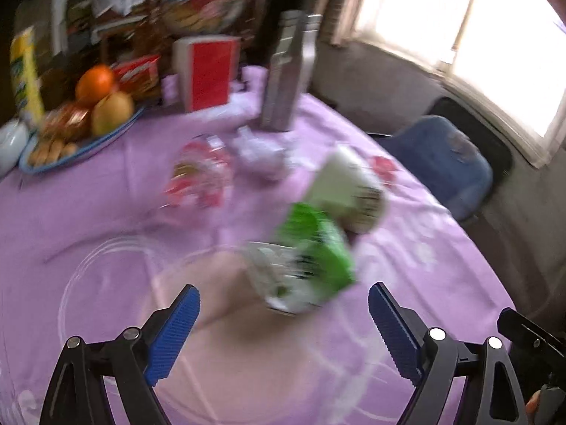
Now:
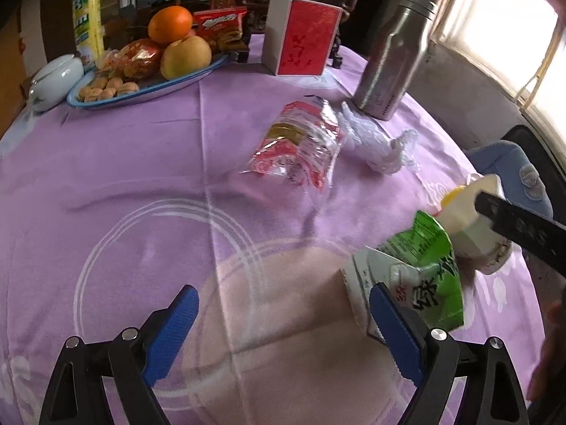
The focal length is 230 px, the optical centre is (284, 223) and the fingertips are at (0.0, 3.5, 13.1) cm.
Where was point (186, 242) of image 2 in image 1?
[128, 268]
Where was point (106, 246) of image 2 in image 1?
[74, 283]
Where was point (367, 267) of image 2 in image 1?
[260, 258]
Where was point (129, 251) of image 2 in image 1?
[91, 283]
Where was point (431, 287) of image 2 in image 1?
[309, 259]
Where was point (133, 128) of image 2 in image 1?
[77, 186]
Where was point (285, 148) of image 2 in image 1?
[185, 182]
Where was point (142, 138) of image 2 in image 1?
[86, 193]
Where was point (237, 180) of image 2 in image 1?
[159, 213]
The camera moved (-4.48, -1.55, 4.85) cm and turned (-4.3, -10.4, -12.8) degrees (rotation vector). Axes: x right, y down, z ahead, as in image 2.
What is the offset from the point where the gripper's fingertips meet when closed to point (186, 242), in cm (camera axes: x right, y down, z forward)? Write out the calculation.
In image 1: (128, 268)
Lens distortion: significant, but it mostly cancels in the depth
Corrected for the turn = (128, 268) rotated by (4.3, 10.4, 12.8) degrees = (180, 219)
Disparity in y = 219 − 242 = -23 px
Pixels from centre = 219 − 223 = -4 px
Depth = (focal length × move down − pixels from centre × move ahead) ÷ disparity = (230 × (-1.55) − (-4) × 4.85) ÷ (-23) = (-356.5 − (-19.4)) ÷ (-23) = -337.1 ÷ (-23) = 14.7 cm
Right of the camera ≈ -6.8 cm
Down from the camera ≈ 1.3 cm
Offset = (right, down, depth) − fingertips = (-6.8, 1.3, 14.7) − (0.0, 3.5, 13.1) = (-6.8, -2.2, 1.6) cm
Between the fingers? no
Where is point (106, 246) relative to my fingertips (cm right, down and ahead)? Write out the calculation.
In image 1: (74, 283)
Lens distortion: too large to triangulate
Depth ≈ 13.8 cm
Right of the camera ≈ -13.9 cm
Down from the camera ≈ 1.7 cm
Offset = (right, down, depth) − fingertips = (-13.9, 1.7, 13.8) − (0.0, 3.5, 13.1) = (-13.9, -1.8, 0.7) cm
Between the fingers? no
